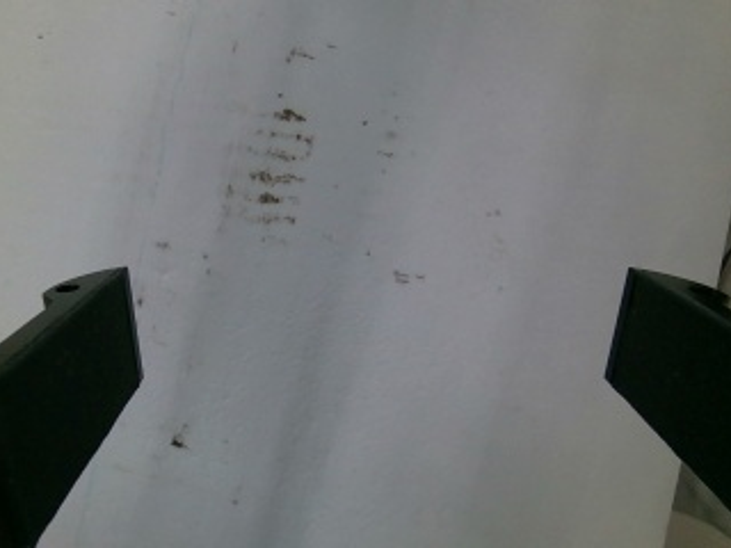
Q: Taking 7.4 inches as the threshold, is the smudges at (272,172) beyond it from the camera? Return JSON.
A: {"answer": true}
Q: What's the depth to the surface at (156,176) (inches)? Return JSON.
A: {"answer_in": 10.0}
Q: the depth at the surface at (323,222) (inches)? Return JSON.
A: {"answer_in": 10.2}
